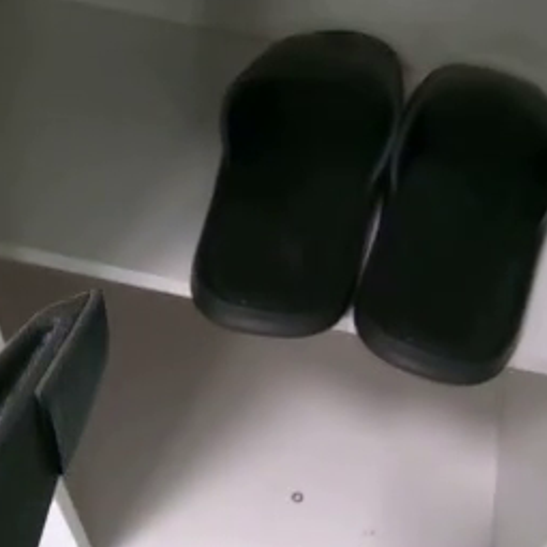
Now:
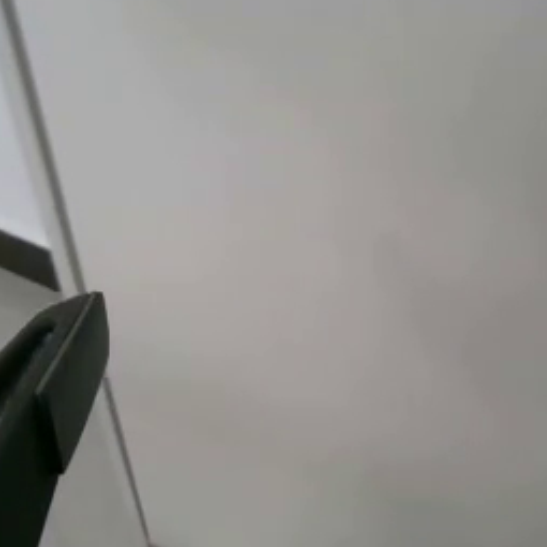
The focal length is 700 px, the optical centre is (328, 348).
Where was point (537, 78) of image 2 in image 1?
out of view
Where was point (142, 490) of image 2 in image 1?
out of view
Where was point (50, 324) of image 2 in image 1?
on the gripper
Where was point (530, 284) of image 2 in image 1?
out of view
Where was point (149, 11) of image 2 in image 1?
out of view
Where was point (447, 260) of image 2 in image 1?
out of view
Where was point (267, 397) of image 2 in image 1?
out of view
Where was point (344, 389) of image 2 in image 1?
out of view
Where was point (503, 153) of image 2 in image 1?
out of view
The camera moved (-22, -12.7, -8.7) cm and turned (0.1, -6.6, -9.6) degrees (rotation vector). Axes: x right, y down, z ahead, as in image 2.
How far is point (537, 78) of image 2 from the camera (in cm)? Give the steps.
In image 1: out of view, so can't triangulate
Depth by eye ≈ 19.5 cm
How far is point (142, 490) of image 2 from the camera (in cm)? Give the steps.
In image 1: out of view, so can't triangulate
Depth by eye ≈ 52.2 cm
